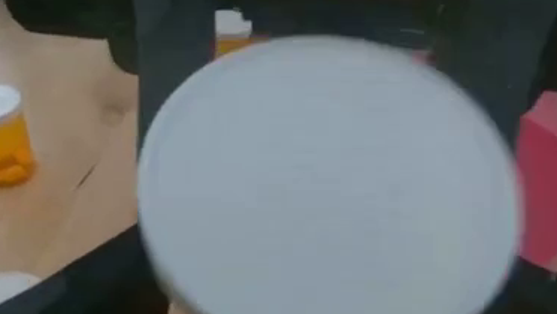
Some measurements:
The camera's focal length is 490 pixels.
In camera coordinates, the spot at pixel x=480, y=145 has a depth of 7 cm.
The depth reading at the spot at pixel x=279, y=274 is 6 cm.
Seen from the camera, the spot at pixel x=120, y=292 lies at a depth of 7 cm.
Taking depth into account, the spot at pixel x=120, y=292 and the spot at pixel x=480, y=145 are 6 cm apart.
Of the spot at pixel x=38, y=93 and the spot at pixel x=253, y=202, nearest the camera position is the spot at pixel x=253, y=202.
